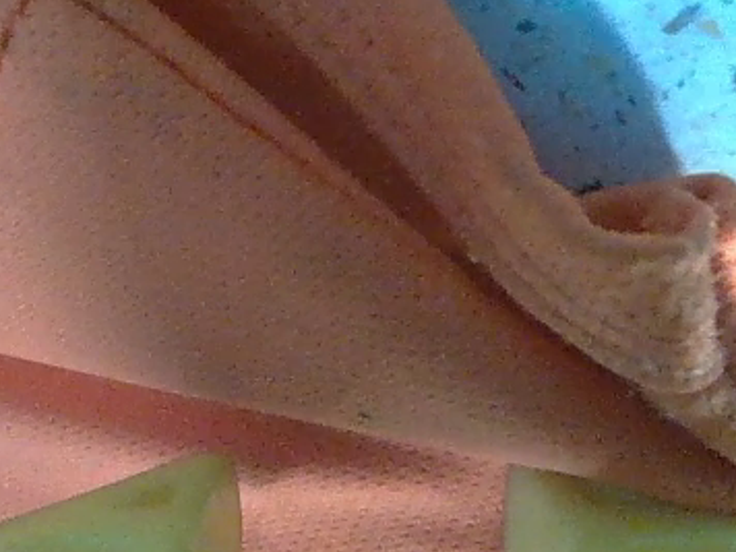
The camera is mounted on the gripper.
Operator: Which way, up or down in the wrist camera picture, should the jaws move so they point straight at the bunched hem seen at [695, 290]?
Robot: up
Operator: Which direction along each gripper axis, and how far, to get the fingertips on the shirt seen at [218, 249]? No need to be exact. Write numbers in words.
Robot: left: two centimetres; up: three centimetres; back: zero centimetres
